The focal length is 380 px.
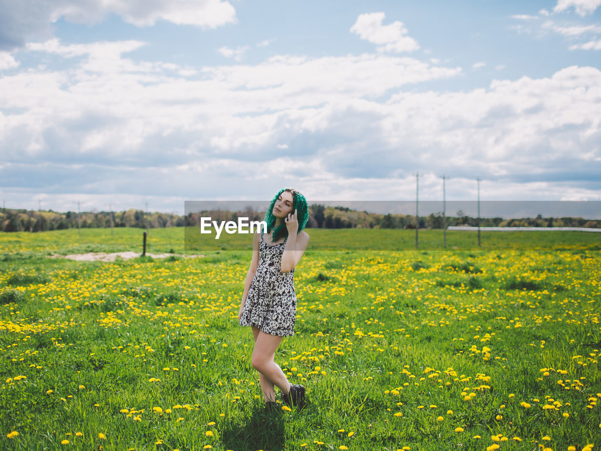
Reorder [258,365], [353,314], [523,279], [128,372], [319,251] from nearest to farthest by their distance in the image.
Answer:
[258,365] → [128,372] → [353,314] → [523,279] → [319,251]

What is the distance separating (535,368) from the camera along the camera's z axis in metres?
5.88

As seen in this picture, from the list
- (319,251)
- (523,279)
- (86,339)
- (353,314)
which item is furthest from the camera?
(319,251)

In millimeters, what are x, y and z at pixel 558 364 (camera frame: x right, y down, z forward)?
(3941, 2123, 6018)

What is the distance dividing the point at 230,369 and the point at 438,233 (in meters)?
54.9

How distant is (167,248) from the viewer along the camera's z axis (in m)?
31.4

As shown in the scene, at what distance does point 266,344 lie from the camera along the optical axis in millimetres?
4183

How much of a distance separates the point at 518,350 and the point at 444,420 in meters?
3.30

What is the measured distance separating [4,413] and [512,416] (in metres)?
5.85

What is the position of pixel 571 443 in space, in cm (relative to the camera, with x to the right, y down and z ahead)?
(271, 219, 395)

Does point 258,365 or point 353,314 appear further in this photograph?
point 353,314

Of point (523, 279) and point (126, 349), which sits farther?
point (523, 279)

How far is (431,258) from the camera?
2153cm

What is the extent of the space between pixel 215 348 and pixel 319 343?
1901mm

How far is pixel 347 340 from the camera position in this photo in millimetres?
7142

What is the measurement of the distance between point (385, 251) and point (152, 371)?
22532 mm

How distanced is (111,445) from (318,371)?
2.89m

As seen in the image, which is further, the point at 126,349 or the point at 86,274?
the point at 86,274

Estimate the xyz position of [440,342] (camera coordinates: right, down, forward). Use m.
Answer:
(2.62, 2.21, 7.31)

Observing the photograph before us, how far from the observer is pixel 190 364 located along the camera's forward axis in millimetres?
5770

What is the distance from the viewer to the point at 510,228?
5473cm

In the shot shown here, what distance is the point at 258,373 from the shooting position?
558 cm

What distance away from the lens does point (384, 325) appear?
8.38 metres
